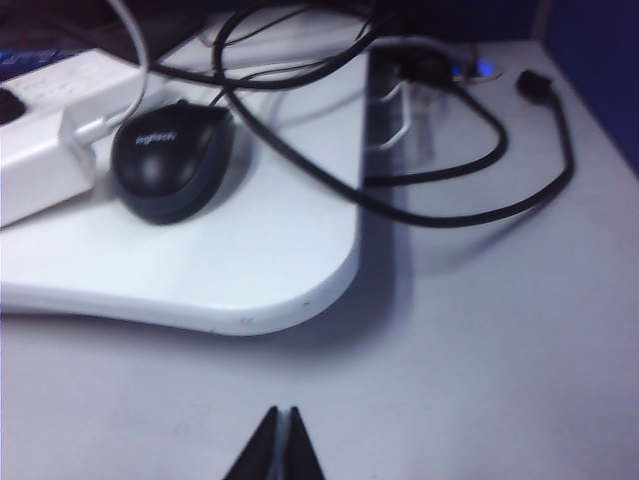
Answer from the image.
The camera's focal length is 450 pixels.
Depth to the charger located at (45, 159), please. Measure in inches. It's about 8.9 inches away.
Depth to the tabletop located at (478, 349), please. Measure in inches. It's about 9.0 inches away.
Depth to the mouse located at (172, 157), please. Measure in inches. It's about 9.0 inches away.
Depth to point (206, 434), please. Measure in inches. It's about 8.0 inches away.
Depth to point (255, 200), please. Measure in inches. It's about 9.3 inches away.
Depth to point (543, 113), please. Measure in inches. It's about 16.0 inches away.
